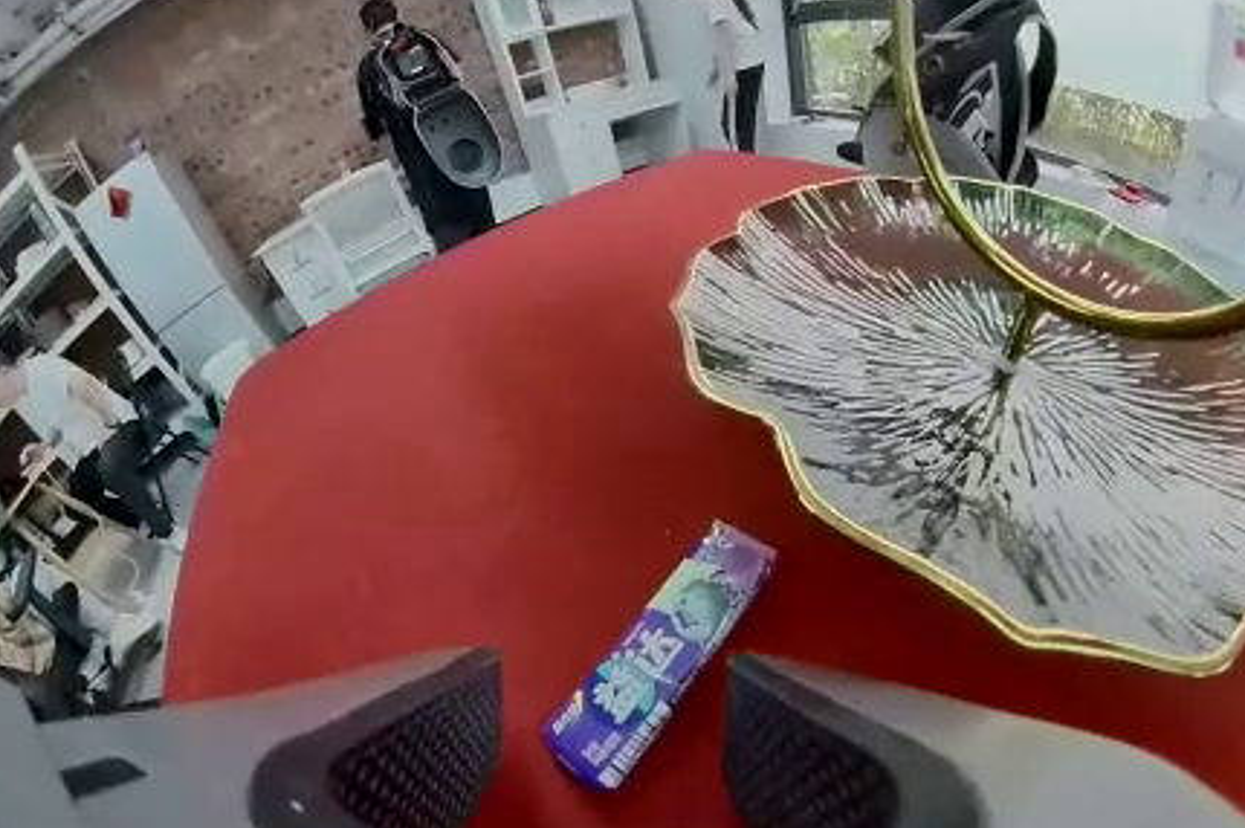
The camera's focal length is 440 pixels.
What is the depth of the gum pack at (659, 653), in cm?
11.4
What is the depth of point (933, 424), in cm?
12.8
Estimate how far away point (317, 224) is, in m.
1.725
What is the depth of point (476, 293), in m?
0.330
